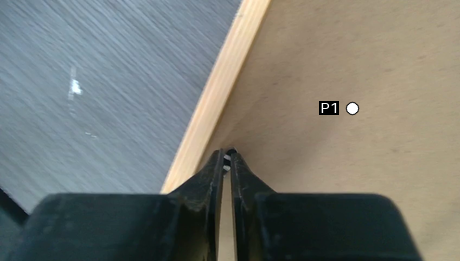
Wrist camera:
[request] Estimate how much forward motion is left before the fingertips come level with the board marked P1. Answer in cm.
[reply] Approximately 2.0 cm.
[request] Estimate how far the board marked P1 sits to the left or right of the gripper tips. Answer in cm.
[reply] Close to 7.8 cm to the right.
